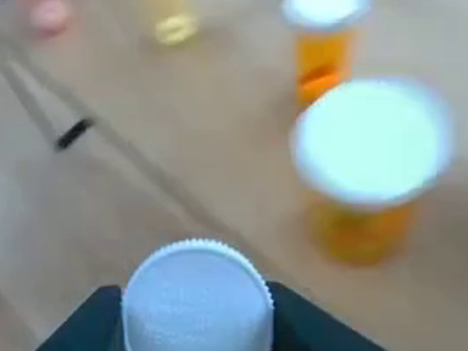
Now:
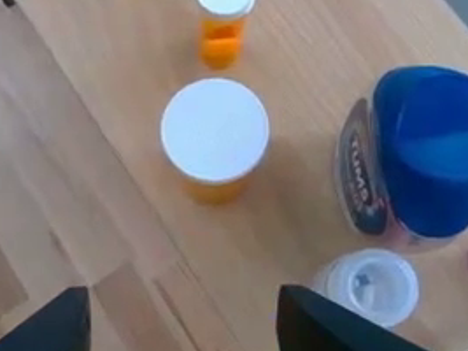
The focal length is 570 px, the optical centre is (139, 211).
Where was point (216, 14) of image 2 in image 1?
[322, 28]
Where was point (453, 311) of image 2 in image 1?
out of view
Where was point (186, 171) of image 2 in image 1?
[352, 189]
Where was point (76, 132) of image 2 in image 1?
hidden
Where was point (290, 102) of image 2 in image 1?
hidden
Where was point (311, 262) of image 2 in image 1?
out of view
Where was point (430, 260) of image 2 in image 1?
out of view
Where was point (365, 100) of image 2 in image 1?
out of view
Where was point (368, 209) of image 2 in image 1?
out of view
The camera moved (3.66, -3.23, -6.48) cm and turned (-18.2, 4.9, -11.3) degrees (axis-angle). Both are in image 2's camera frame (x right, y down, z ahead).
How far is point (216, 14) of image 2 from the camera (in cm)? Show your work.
In image 1: (322, 28)
Lens distortion: small
With the camera's turn undone = (322, 28) rotated by (18.2, -4.9, 11.3) degrees = (349, -149)
Shift in y = -149 - 14 = -163 px
Pixels from centre = -149 - 211 = -360 px
Depth = (focal length · move down - pixels from centre · move ahead) / shift = (570 · (-3.23) - (-360) · (-6.48)) / (-163) = (-1841.1 - 2332.8) / (-163) = -4173.9 / (-163) = 25.6 cm
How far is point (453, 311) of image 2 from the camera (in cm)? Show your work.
In image 1: out of view, so can't triangulate
Estimated depth ≈ 27.7 cm
